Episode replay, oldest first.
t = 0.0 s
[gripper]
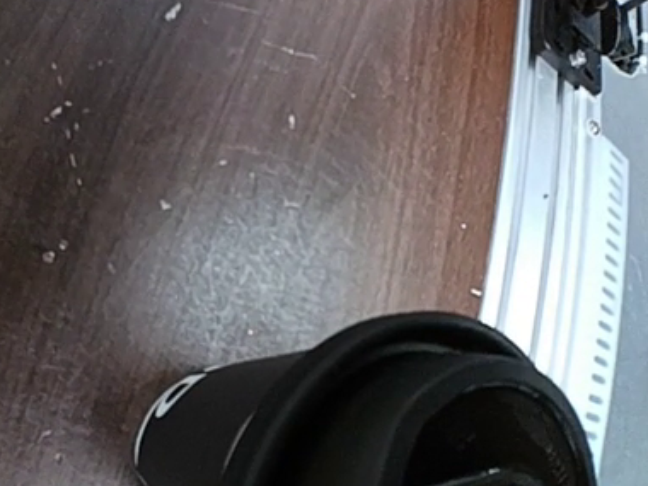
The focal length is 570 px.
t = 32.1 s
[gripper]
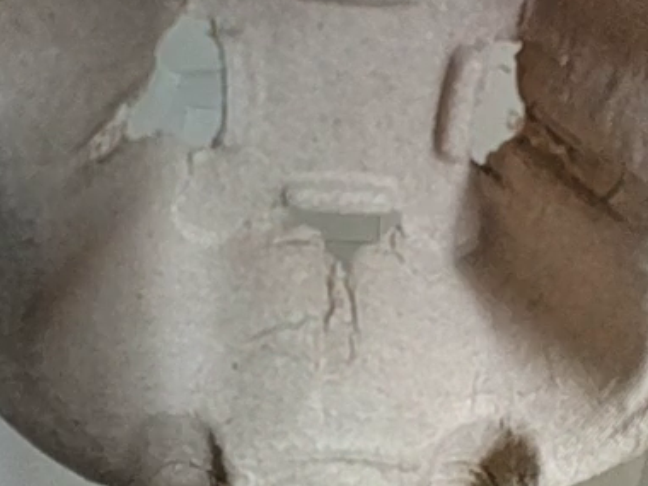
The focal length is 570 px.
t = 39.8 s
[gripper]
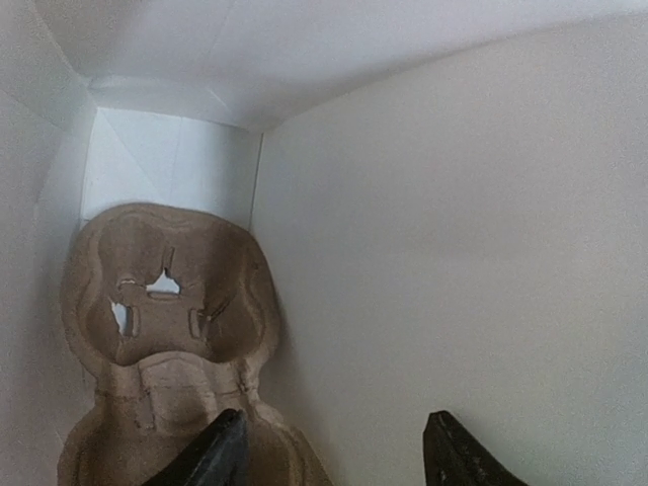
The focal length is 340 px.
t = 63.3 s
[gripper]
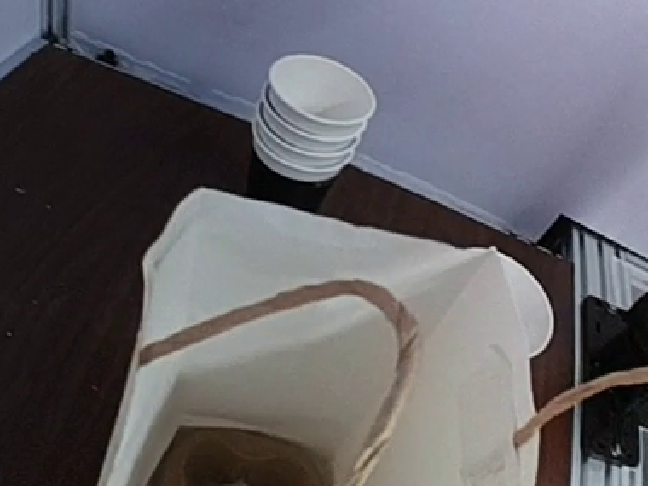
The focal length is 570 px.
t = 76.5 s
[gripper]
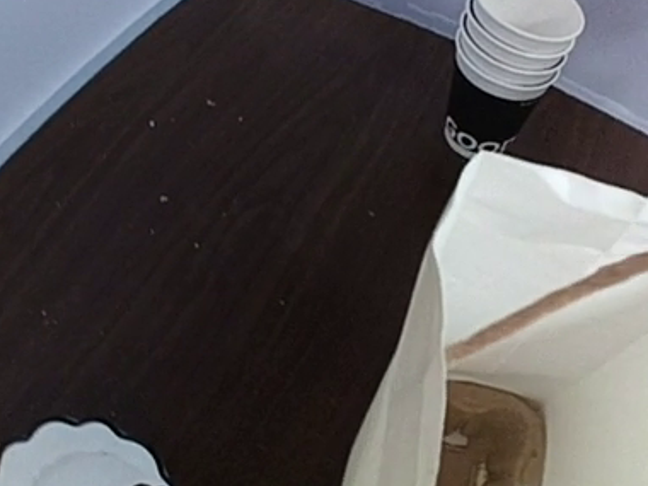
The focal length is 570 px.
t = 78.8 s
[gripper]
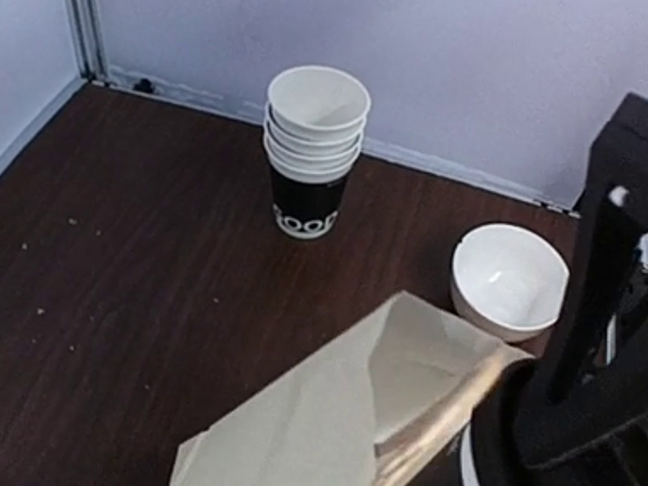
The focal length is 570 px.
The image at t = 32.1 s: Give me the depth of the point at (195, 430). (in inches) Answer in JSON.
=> {"answer_in": 3.2}
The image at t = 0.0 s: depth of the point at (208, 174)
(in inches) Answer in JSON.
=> {"answer_in": 8.0}
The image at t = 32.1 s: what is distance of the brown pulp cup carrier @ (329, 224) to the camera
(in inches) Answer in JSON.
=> {"answer_in": 3.8}
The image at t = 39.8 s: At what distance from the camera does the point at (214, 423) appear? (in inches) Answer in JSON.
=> {"answer_in": 3.2}
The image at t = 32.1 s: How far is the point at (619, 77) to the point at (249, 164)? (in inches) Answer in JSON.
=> {"answer_in": 2.2}
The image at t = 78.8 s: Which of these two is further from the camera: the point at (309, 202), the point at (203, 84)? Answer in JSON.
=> {"answer": "point at (203, 84)"}
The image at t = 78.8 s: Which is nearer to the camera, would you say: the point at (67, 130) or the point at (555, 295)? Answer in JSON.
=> {"answer": "point at (555, 295)"}
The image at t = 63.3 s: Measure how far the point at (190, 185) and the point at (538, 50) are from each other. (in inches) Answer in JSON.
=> {"answer_in": 15.2}
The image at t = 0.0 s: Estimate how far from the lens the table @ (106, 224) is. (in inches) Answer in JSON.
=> {"answer_in": 7.1}
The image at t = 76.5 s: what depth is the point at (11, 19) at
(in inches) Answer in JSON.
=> {"answer_in": 17.4}
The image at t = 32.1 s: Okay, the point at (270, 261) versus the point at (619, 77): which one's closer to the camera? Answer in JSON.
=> {"answer": "point at (619, 77)"}
